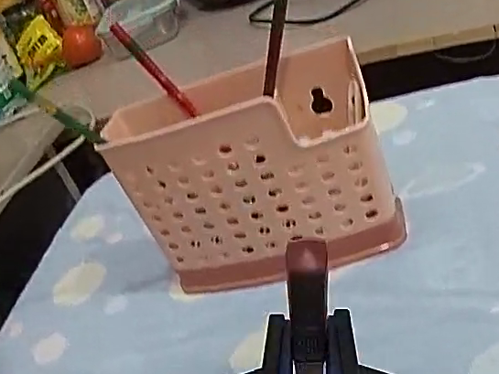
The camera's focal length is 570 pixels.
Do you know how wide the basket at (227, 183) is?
Roughly 18.0 centimeters.
